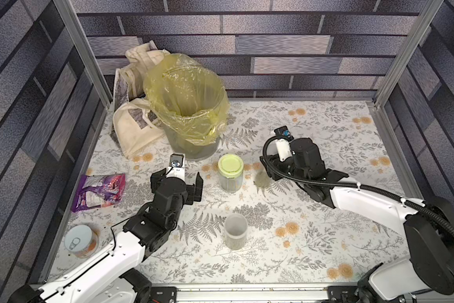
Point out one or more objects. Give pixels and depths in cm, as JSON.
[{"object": "glass jar with green lid", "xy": [231, 166], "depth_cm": 87.3}, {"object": "short frosted plastic cup", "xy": [235, 224], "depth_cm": 76.6}, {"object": "grey mesh waste bin", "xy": [187, 150], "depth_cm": 104.2}, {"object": "yellow plastic bin liner", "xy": [187, 97], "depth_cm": 102.2}]
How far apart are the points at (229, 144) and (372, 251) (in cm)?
57.6
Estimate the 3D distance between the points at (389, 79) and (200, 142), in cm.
82.1
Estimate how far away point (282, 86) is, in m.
1.23
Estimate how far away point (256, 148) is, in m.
1.08
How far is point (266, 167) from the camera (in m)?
0.81
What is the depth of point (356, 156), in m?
1.06
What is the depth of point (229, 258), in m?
0.83
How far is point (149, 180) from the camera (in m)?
0.76
